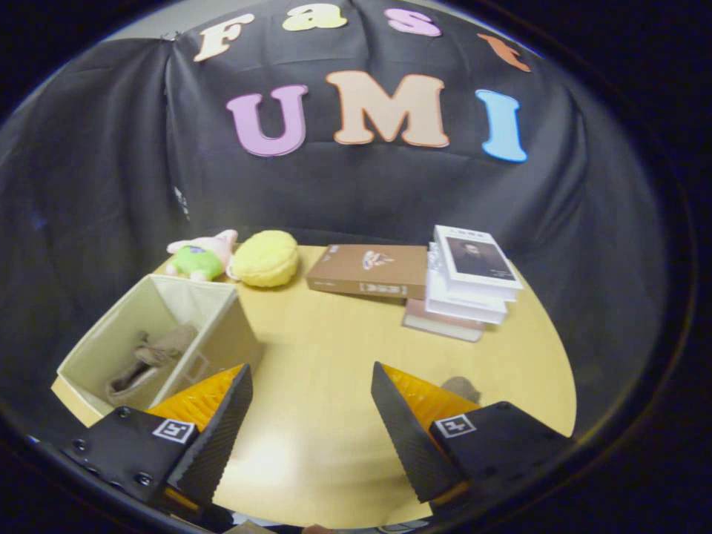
### What distance is there between the flat brown book located at column 371, row 270 and the storage box located at column 205, row 297?
~33.1 cm

### For this image, is the camera closer to the surface at column 304, row 239 or not, when compared with the storage box located at column 205, row 297?
Nope

### Find the distance between the round yellow cushion located at column 265, row 256 and the camera.
~49.9 cm

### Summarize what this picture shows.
A two-fingered gripper is held over a wooden table with a bin, soft toys and books, in front of a black curtain with colorful letters.

### Would the flat brown book located at column 371, row 270 be farther from the viewpoint than the pale wooden table located at column 337, row 348?
Yep

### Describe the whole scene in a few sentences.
A light wooden table stands in front of a black cloth backdrop decorated with colorful letters. On it are an open bin with a brown shoe inside, soft toys, a brown box-like item and a stack of books. Two black gripper fingers with orange inner parts reach in from the bottom of the view.

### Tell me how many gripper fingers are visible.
Two gripper fingers are visible.

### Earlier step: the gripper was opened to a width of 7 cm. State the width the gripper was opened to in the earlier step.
The gripper was opened to 7 cm.

